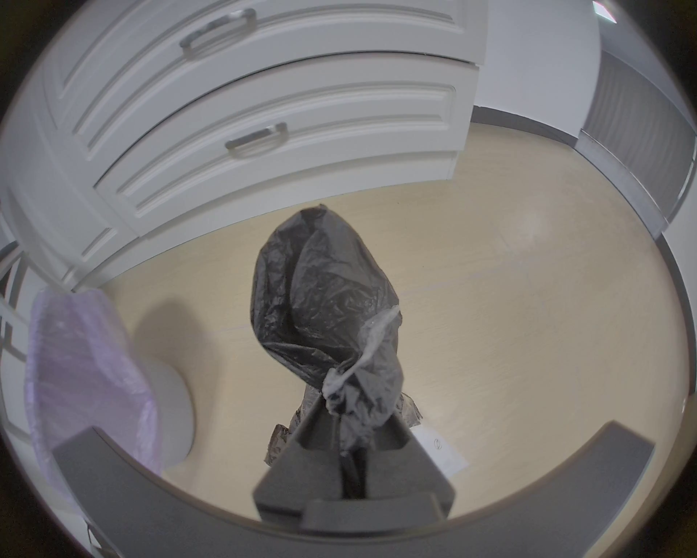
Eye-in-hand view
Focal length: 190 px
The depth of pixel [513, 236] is 0.295 meters.
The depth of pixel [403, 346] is 0.226 meters.
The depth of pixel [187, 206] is 0.307 meters.
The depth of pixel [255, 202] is 0.357 meters.
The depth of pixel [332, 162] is 0.320 meters.
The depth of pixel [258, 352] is 0.241 meters.
